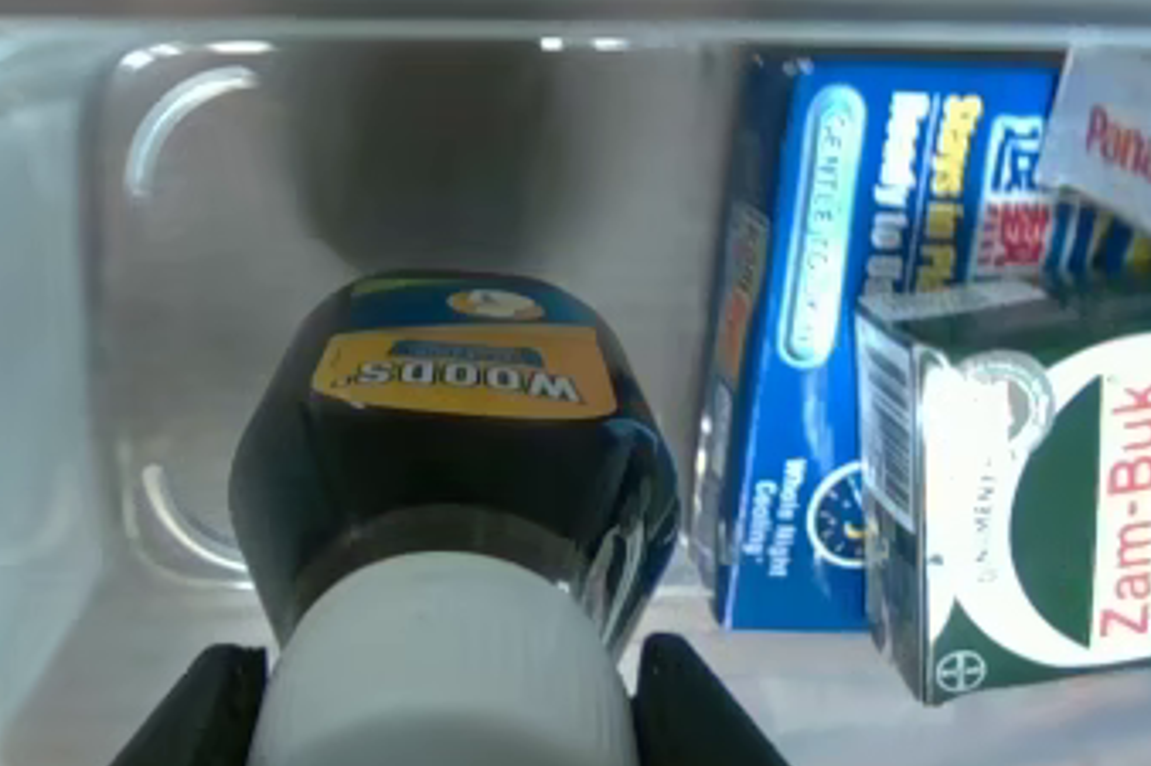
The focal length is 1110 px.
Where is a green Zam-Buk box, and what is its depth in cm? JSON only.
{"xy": [1091, 420], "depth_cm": 15.8}
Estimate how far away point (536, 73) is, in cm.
19.9
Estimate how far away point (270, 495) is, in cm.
12.0
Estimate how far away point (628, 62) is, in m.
0.198
